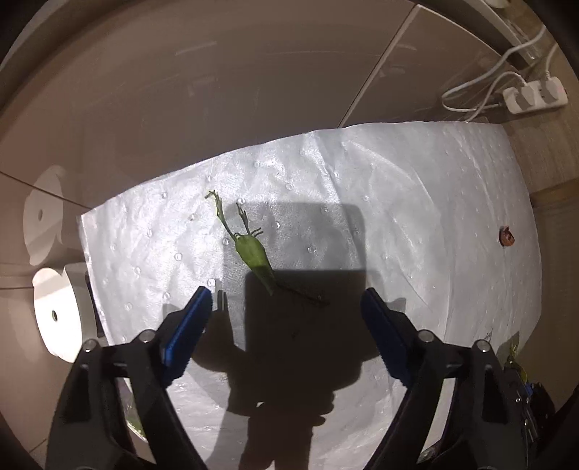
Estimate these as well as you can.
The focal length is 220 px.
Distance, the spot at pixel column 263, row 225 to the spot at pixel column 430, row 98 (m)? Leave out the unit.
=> 0.359
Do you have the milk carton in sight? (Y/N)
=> N
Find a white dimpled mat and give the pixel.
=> column 415, row 202
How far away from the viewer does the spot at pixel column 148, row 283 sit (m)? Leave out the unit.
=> 0.130
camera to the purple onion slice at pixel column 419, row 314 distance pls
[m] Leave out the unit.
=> not in this picture
